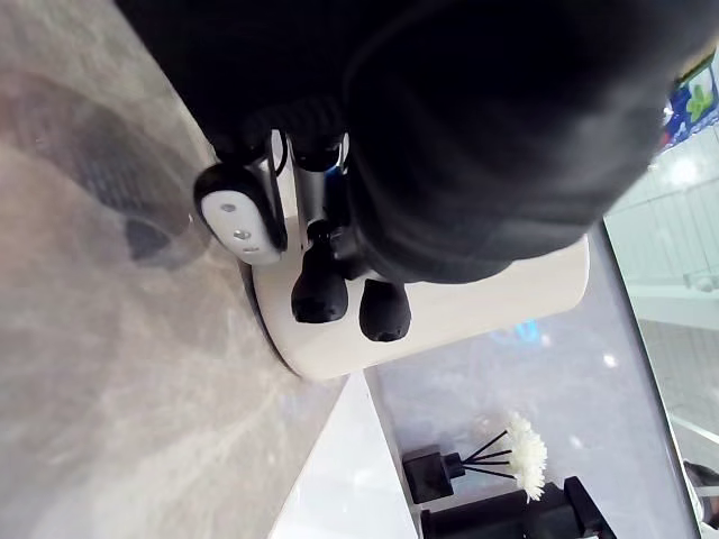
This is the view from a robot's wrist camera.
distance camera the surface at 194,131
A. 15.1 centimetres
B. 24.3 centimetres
A.

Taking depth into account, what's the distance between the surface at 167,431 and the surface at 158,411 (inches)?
0.2 inches.

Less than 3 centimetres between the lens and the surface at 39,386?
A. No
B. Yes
A.

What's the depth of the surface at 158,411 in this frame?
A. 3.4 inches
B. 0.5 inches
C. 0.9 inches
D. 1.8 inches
A.

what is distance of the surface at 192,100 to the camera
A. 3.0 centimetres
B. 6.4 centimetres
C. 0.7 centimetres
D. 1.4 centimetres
B.

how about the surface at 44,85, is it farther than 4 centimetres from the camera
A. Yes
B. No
A.

